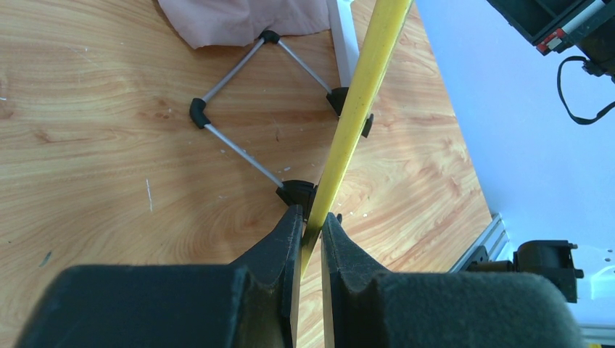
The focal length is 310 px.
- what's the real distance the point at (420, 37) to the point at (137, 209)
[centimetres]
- 71.8 cm
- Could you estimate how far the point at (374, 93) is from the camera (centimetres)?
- 8.5 cm
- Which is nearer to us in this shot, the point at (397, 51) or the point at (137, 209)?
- the point at (137, 209)
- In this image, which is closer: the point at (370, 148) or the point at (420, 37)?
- the point at (370, 148)
